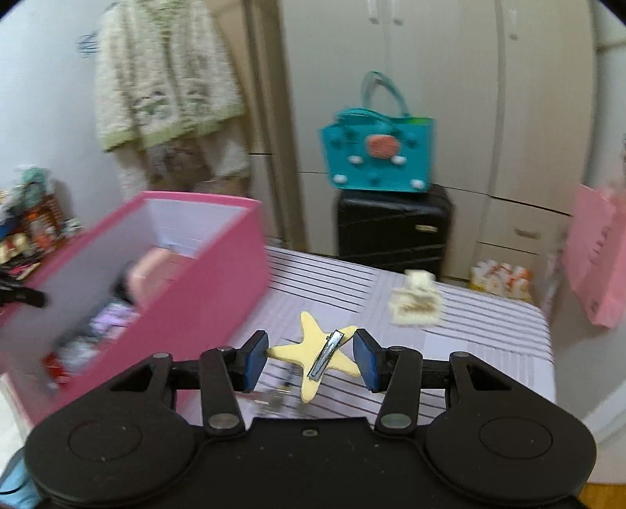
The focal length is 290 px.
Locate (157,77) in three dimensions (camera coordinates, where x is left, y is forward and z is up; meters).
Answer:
(0.524, 0.738, 0.670)

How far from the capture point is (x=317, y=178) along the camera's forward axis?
1.070 meters

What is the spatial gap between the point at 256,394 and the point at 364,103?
0.905 metres

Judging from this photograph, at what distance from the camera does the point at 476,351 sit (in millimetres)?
253

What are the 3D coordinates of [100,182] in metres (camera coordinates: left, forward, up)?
(1.127, 1.229, 0.481)

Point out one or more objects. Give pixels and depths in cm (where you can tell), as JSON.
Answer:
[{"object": "striped table", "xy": [489, 333], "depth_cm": 26.6}, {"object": "yellow starfish hair clip", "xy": [315, 356]}, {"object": "black suitcase", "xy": [391, 231], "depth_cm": 82.5}, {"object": "teal bag", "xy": [377, 156], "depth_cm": 73.3}, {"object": "pink box", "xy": [195, 290], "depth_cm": 22.9}]

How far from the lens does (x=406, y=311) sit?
0.948 feet

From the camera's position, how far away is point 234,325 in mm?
296

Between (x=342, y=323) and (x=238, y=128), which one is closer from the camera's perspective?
(x=342, y=323)

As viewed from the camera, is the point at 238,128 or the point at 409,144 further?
the point at 238,128

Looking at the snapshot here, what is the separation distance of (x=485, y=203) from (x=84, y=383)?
1087 mm

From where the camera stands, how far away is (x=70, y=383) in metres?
0.129

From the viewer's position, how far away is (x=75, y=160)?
41.25 inches

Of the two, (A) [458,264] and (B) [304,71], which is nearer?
(B) [304,71]

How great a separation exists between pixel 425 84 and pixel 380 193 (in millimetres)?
389

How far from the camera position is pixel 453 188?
34.58 inches

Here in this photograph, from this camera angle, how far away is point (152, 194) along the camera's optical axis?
14.09 inches

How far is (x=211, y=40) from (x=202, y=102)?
0.865 feet
